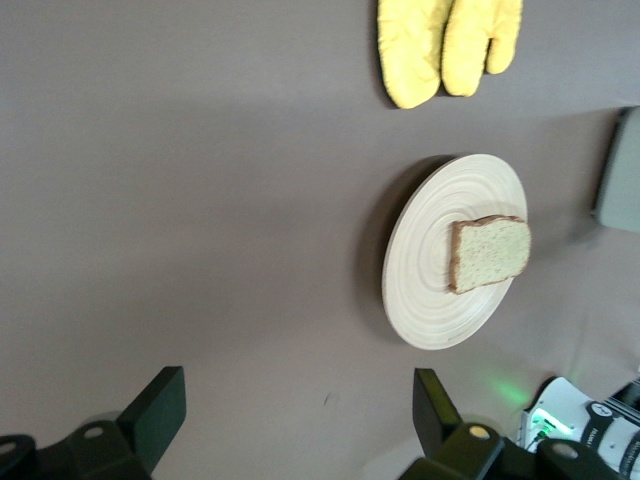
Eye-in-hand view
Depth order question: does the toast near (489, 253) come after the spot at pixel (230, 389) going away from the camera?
Yes.

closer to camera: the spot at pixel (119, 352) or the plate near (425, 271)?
The spot at pixel (119, 352).

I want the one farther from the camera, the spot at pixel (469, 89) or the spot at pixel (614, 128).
The spot at pixel (614, 128).

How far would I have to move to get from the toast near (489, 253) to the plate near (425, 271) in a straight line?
About 11.4 centimetres.

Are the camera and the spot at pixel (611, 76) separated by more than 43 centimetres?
Yes.

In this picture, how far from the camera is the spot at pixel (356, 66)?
About 43.9 centimetres.

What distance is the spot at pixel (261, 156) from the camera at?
About 41.0 centimetres.

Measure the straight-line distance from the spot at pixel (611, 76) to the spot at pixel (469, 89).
About 43.6 centimetres.

